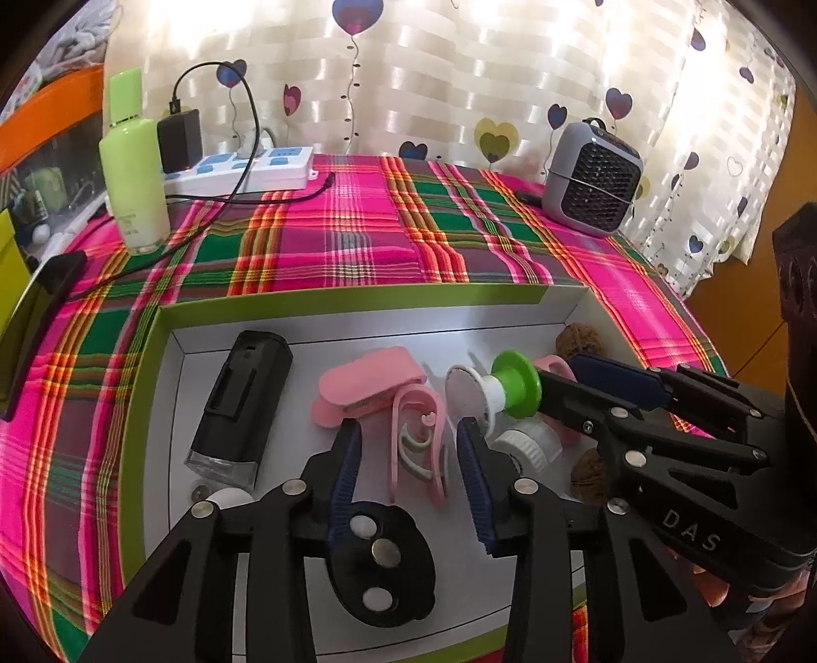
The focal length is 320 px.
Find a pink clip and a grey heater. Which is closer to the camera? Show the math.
Pink clip: at (412, 397), depth ~ 12.8 cm
Grey heater: at (594, 176), depth ~ 26.7 cm
Depths: 12.8 < 26.7
Closer: pink clip
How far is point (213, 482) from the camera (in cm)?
8.9
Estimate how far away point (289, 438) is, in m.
0.122
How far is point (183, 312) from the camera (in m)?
0.115
